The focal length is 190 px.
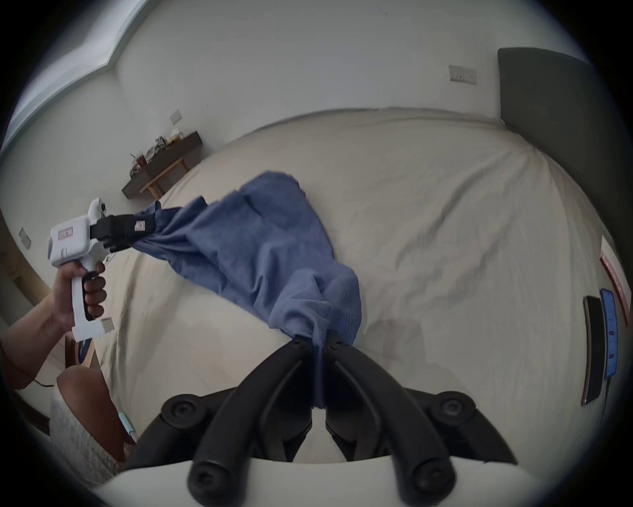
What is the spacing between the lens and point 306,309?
119 mm

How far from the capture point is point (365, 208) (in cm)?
26.3

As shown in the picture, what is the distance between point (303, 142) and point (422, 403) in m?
0.696

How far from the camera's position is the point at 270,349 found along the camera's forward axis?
164 millimetres

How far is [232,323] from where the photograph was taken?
7.59 inches

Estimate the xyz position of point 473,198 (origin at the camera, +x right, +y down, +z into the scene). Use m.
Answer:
(0.248, -0.086, 0.219)

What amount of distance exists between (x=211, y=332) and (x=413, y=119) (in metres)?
0.897

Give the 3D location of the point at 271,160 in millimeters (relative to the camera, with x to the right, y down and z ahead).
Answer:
(-140, -292, 531)

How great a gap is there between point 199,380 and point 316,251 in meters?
0.203

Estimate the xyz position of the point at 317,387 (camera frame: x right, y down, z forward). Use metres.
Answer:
(0.001, 0.072, 0.085)

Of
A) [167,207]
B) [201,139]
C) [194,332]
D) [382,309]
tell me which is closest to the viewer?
[382,309]

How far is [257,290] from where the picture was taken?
193 mm

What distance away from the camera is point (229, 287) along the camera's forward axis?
0.724ft

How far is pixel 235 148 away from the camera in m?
0.914

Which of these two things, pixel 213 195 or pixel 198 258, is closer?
pixel 198 258

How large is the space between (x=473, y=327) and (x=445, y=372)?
4.9cm

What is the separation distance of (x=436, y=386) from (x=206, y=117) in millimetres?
1861

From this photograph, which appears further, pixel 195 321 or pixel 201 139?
pixel 201 139

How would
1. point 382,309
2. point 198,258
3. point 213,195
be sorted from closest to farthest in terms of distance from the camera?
point 382,309
point 198,258
point 213,195

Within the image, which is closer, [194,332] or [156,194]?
[194,332]

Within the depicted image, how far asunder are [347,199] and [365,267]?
135mm

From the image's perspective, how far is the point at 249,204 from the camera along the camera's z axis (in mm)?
282

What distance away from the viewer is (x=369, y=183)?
0.304 m
